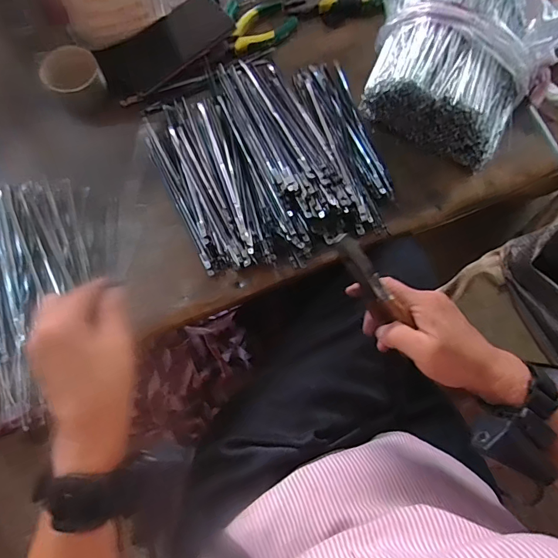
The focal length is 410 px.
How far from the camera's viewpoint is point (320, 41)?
566 millimetres

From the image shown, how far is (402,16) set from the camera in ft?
1.625

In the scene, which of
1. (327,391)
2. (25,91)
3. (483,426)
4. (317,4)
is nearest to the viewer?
(483,426)

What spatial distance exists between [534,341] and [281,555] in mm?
479

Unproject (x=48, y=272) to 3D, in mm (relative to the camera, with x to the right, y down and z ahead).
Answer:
(-247, -7, 437)

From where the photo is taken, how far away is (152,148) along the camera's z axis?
0.488 m

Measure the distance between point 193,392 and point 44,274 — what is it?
1.751 ft

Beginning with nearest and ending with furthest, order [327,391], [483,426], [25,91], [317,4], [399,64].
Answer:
1. [483,426]
2. [327,391]
3. [399,64]
4. [25,91]
5. [317,4]

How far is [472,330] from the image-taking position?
350 millimetres

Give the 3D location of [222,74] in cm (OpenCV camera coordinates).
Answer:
(-7.0, -24.9, 50.3)

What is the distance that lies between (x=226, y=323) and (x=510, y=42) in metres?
0.732

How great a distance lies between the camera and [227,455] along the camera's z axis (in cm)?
39.7

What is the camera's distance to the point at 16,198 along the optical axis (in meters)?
0.459

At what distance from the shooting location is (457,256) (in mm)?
1249

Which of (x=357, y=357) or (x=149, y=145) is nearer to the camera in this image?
(x=357, y=357)

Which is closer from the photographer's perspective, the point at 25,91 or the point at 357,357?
the point at 357,357

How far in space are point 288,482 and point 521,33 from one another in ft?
1.902

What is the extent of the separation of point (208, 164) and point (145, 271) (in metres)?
0.140

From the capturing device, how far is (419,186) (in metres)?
0.515

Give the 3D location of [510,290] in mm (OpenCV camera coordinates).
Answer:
(341, 17, 610)

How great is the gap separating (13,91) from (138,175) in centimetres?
19.4

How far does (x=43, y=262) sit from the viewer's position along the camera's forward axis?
1.442 ft

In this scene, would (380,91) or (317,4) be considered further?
(317,4)
